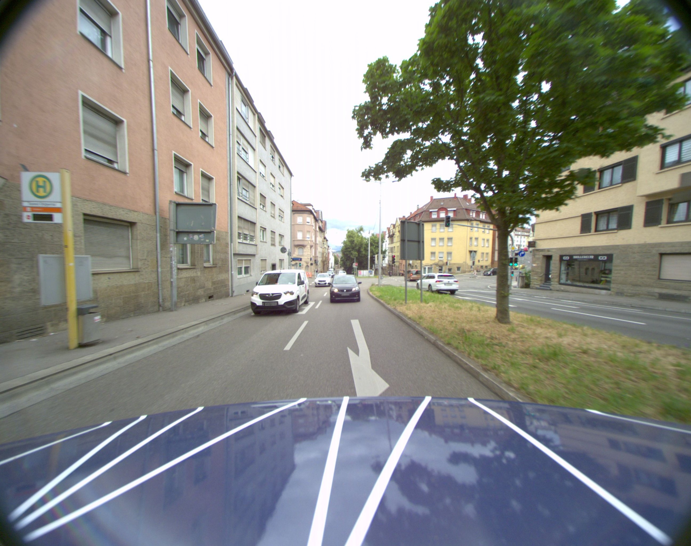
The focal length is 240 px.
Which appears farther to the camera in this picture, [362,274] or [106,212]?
[362,274]

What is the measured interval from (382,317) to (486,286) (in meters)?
24.0

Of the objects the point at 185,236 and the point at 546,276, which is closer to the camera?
the point at 185,236

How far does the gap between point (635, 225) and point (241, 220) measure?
24.9 m

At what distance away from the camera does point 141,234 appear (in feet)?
26.2

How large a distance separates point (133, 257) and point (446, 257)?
5615cm

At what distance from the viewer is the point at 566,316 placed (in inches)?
346

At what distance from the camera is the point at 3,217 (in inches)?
186

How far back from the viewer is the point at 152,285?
8.50 meters

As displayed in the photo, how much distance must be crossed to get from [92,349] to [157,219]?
5554mm

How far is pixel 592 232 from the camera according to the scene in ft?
58.2

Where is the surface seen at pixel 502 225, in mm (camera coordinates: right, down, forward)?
(3544, -1143, 5520)

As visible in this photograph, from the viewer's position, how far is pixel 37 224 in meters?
4.35

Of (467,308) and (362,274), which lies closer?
(467,308)

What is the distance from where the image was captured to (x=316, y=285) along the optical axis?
32189mm

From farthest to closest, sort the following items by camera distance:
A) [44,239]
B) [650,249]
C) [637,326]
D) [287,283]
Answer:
[650,249], [287,283], [637,326], [44,239]

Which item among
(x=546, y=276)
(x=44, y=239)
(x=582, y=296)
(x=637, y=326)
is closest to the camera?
(x=44, y=239)

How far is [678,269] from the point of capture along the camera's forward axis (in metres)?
13.3

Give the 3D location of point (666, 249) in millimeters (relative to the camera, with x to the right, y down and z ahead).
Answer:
(17967, -1444, 13643)

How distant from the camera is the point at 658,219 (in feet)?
46.0

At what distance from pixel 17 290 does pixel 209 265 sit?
303 inches

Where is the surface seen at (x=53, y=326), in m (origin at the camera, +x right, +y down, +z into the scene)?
(-6.75, 1.17, 5.59)

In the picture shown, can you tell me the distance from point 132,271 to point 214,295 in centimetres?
493
